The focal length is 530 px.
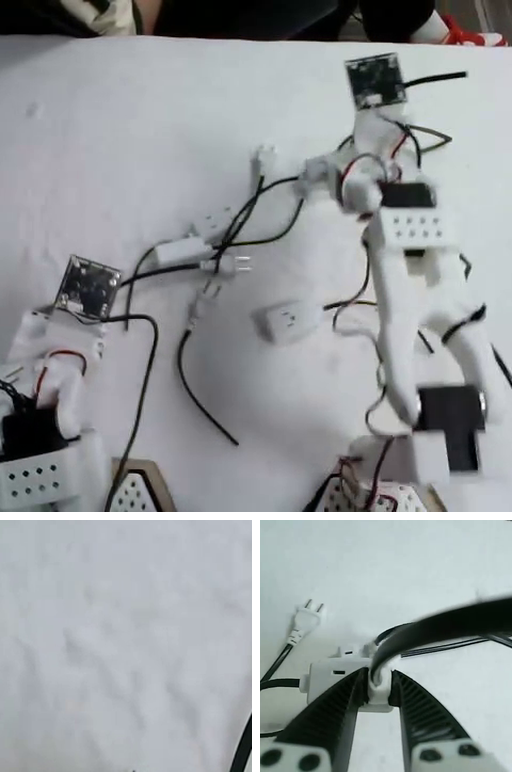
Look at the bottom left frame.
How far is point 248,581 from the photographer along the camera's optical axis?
6.67 inches

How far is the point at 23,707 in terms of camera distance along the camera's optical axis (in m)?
0.192

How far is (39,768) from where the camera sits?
0.597 feet

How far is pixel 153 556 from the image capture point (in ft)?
0.610

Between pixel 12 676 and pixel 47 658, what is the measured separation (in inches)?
0.61

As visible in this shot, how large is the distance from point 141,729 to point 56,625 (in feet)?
0.171

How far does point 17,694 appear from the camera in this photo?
19.4 cm

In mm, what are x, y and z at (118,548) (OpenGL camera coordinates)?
(-3, 35, -193)

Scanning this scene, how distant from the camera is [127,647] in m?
0.181

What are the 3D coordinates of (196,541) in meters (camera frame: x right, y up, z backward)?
(0.024, 0.035, -0.181)

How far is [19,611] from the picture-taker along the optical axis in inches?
8.04

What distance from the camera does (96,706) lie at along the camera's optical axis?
18.0 centimetres

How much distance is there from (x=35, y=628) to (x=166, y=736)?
0.067m

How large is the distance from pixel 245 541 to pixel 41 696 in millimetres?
88

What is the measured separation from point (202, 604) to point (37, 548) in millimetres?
71

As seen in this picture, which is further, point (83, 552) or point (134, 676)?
point (83, 552)

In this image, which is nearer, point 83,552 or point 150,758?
point 150,758

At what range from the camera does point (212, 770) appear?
157mm

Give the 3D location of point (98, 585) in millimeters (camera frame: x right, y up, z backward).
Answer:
(-10, 21, -192)

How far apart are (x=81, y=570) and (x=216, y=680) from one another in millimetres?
67
